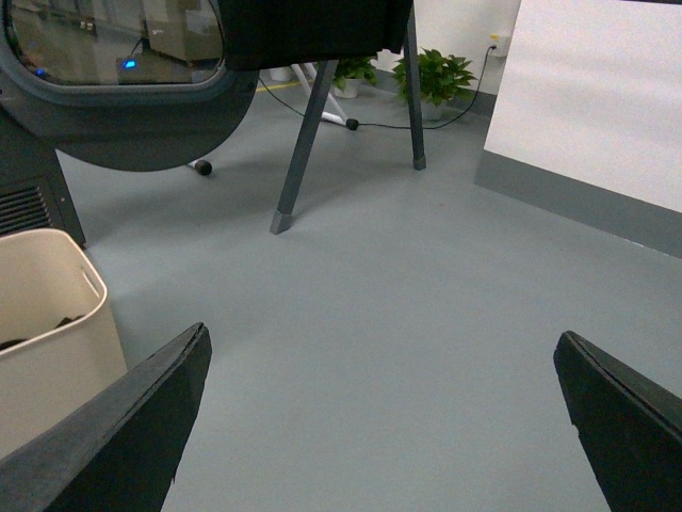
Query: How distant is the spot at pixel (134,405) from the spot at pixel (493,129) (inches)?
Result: 49.2
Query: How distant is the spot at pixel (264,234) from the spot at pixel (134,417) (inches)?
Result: 44.1
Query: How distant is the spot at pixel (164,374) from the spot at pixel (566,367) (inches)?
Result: 3.4
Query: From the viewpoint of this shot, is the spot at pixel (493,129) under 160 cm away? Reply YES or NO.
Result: YES
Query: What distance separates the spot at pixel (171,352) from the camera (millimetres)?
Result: 86
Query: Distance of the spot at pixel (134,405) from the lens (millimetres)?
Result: 70
